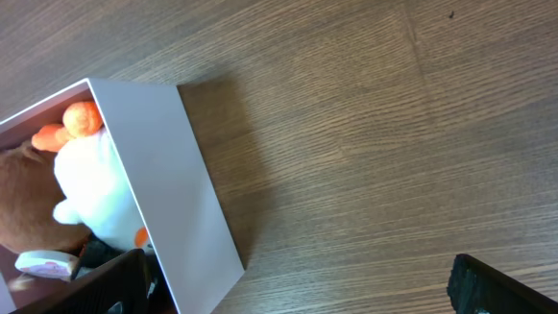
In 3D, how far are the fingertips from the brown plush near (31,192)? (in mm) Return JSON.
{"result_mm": 282}

